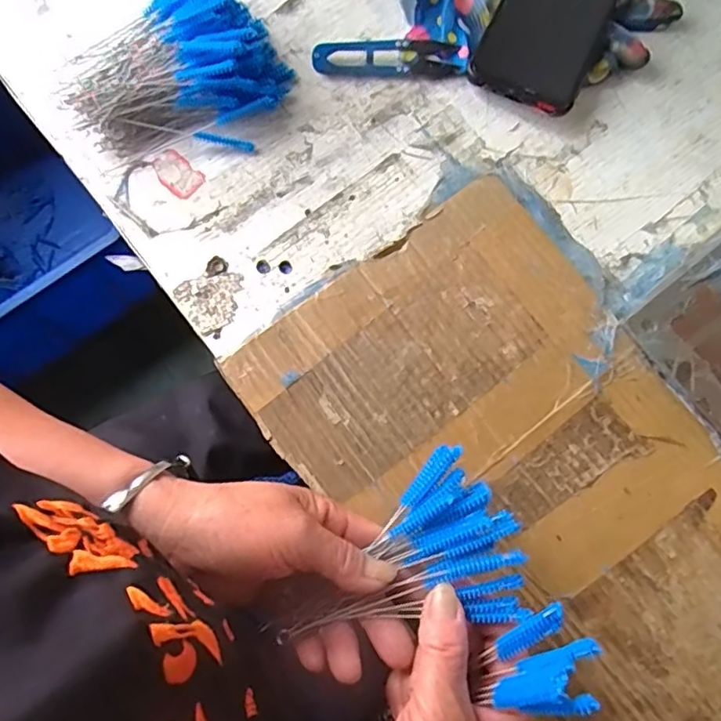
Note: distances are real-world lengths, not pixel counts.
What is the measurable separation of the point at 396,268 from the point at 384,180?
0.214ft

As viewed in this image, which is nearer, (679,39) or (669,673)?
(669,673)

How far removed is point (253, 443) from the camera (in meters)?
0.440

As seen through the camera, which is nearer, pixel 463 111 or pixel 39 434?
pixel 39 434

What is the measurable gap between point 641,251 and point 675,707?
274mm

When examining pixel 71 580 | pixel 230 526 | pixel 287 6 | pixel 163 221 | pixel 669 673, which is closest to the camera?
pixel 71 580

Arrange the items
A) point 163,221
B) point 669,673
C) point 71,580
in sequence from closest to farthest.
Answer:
1. point 71,580
2. point 669,673
3. point 163,221

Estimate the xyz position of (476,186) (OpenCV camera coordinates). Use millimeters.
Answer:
(78, -117, 401)

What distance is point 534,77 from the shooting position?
1.317ft

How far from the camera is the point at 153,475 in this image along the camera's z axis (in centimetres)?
29.3

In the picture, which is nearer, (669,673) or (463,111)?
(669,673)

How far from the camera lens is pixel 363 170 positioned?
405 mm

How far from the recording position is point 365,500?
0.352 meters

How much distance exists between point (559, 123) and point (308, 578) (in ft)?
1.130

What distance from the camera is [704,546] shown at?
0.352 meters

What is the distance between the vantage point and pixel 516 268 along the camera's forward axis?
1.277 ft

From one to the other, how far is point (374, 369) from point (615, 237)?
0.617ft

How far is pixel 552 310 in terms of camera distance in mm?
382

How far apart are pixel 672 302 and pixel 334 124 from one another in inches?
9.95

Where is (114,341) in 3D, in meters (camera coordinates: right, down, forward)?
(-0.407, -0.032, 0.989)

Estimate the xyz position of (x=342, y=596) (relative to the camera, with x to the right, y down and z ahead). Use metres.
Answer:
(-0.010, 0.124, 0.314)

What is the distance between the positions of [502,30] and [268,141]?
18.1cm

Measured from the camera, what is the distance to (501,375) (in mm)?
373
